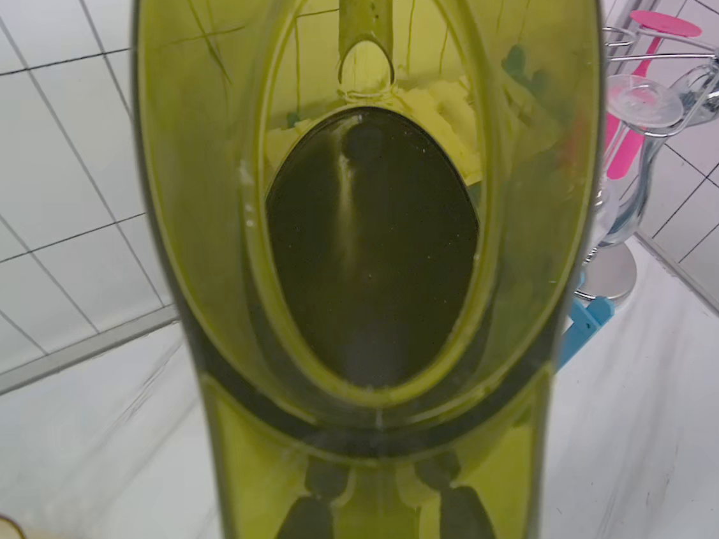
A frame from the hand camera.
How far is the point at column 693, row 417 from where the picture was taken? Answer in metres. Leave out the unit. 0.509
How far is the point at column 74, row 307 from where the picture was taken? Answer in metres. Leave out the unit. 0.487
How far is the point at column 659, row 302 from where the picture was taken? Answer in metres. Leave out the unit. 0.592
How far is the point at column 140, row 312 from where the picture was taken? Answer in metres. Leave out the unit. 0.544
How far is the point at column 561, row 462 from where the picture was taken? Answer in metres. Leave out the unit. 0.471
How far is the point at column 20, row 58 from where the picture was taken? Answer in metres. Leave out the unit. 0.305
